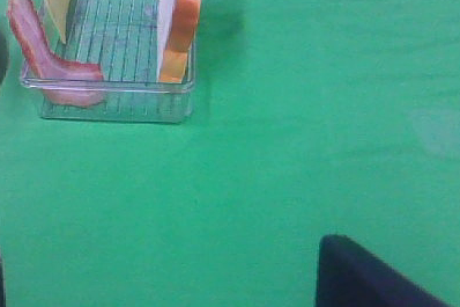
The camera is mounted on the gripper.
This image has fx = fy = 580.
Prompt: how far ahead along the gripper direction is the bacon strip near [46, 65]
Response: 0.344 m or so.

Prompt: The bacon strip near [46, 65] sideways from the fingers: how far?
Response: 0.077 m left, approximately.

